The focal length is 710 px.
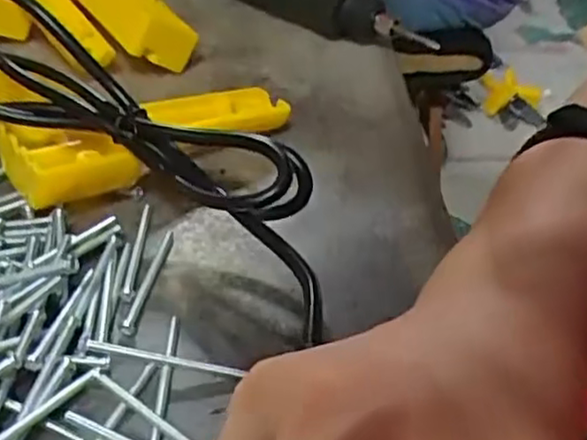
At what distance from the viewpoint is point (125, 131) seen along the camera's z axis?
302mm

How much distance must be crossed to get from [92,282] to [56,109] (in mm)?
85

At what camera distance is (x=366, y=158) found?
1.267ft

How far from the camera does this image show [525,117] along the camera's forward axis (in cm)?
205.8

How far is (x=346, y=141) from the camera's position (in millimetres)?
394

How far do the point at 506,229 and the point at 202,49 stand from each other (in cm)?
29.3

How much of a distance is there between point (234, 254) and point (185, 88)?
0.162 metres

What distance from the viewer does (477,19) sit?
1193 mm

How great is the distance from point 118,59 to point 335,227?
0.184 m

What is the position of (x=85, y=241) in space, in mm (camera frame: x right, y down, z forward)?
(-87, 9, 293)

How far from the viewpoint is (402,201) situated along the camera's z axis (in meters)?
0.352

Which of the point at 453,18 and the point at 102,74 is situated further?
the point at 453,18

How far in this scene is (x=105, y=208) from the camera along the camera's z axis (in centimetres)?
32.9

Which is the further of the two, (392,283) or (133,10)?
(133,10)

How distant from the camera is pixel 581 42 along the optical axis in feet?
7.889

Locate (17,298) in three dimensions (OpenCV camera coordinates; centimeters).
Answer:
(-10.2, 2.9, 25.9)

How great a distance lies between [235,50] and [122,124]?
0.573 ft

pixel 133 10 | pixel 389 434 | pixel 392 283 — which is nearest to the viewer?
pixel 389 434

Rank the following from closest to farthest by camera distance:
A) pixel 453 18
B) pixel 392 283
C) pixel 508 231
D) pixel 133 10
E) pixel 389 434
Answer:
pixel 389 434 → pixel 508 231 → pixel 392 283 → pixel 133 10 → pixel 453 18

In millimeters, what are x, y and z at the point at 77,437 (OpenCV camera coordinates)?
(-71, 72, 232)

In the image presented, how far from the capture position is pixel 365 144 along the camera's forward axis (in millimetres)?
397

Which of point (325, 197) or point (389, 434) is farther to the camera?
point (325, 197)

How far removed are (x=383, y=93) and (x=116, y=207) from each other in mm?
189
